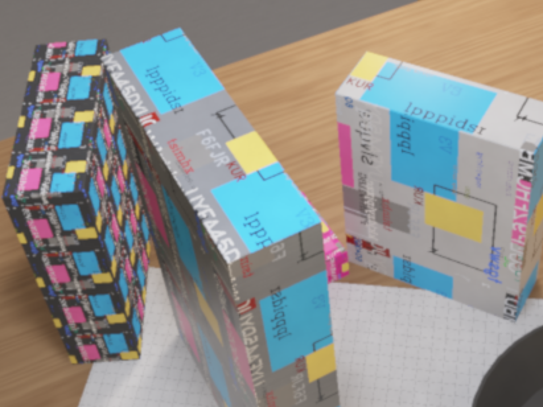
> How much distance separates the camera from point (326, 173)?
1. 40.0 in 2. 26.9 in
1
> Check which of point (46, 131) and point (301, 159) is farther from the camera.
1. point (301, 159) 2. point (46, 131)
1
> Determine the distance from the box near (445, 181) to point (46, 131).
1. 19.3 in 2. 31.4 in 3. 7.3 in 4. 11.9 in
4
> Is the box near (445, 181) or point (169, 49) the nearer one?
1. the box near (445, 181) 2. point (169, 49)
2
